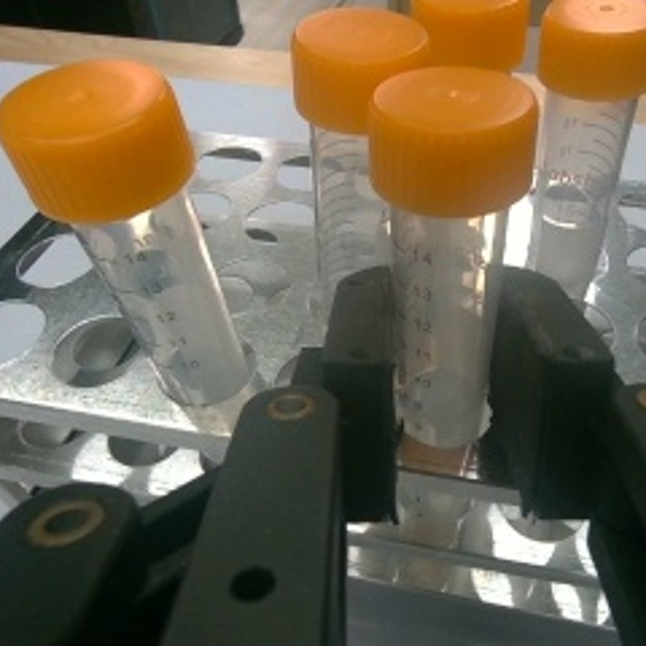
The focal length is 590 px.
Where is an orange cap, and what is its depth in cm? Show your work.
Pixel: (92, 138)
Opposite edges: (20, 171), (177, 108)
Span in the image = sqrt((177 - 20)^2 + (171 - 108)^2) = 169 px
Physical span: about 1.9 cm
Depth = focal length * physical span / span in the image = 590 * 1.9 / 169 = 6.6 cm
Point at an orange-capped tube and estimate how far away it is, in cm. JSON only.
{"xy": [453, 114], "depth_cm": 6.1}
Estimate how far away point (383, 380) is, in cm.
7.5
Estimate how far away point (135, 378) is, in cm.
11.3
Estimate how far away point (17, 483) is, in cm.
14.3
